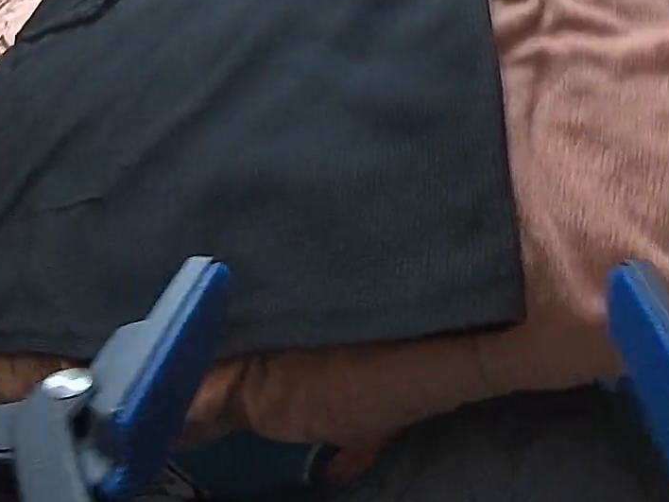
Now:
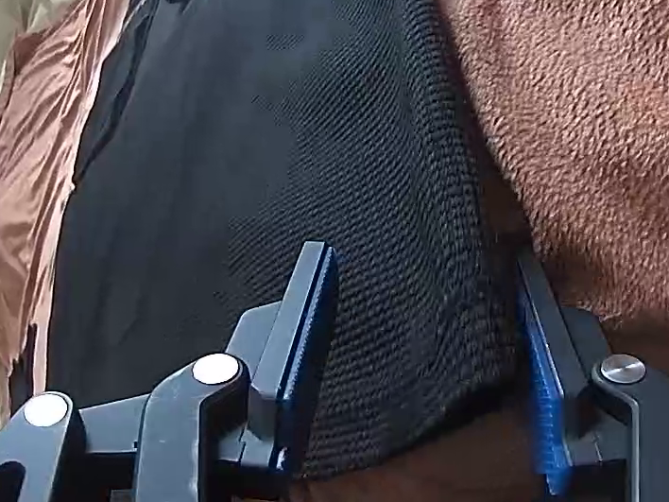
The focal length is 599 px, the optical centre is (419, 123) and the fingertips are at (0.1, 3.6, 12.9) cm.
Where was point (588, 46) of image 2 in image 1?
[578, 168]
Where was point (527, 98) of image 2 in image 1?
[530, 183]
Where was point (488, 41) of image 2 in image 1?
[522, 138]
